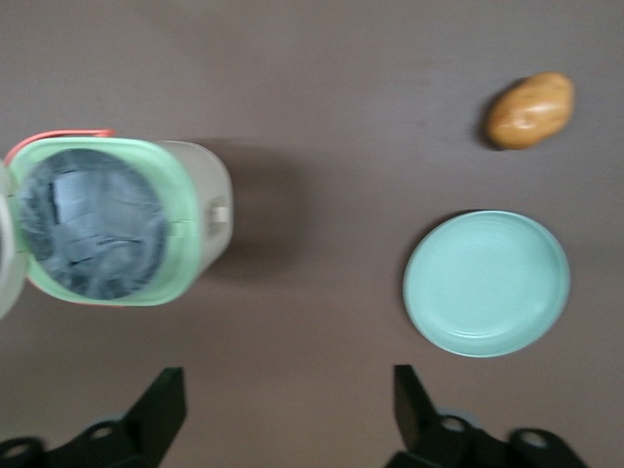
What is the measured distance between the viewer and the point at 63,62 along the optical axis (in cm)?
47.6

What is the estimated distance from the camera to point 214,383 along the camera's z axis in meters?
0.565

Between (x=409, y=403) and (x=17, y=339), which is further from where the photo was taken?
(x=17, y=339)

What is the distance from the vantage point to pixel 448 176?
1.538ft

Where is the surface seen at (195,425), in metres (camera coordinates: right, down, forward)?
(-0.190, 0.300, 0.585)

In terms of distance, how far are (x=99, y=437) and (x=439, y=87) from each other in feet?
1.525

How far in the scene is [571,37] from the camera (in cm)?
42.3

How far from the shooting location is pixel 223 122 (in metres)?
0.477

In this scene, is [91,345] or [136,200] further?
[91,345]

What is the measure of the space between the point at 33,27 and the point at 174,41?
18.2cm

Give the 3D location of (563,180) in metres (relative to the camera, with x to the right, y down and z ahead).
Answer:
(0.304, -0.066, 0.459)

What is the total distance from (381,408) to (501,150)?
0.393 metres

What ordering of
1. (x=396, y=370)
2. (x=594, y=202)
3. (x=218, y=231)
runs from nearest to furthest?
(x=396, y=370)
(x=218, y=231)
(x=594, y=202)

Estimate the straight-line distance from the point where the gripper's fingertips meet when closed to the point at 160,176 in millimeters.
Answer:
233

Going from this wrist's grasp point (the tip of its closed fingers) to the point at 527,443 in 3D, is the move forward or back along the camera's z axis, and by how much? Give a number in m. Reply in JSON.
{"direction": "back", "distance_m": 0.066}

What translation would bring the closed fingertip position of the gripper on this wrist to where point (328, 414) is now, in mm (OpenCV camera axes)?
(27, 218, 407)

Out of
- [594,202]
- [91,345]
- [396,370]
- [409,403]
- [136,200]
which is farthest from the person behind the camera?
[91,345]

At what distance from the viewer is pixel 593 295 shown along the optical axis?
0.489 metres

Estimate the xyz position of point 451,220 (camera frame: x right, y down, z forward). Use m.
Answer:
(0.166, -0.017, 0.461)

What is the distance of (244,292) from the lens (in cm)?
52.7

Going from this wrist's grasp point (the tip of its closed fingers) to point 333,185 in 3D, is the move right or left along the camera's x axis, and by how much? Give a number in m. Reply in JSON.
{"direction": "right", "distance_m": 0.032}

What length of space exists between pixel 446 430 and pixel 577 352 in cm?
53.7

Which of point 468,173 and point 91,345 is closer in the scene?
point 468,173

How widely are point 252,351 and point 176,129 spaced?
1.066 ft

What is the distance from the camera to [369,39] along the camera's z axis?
44.1cm

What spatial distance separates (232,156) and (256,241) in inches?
4.56

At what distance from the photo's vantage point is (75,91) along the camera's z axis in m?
0.482
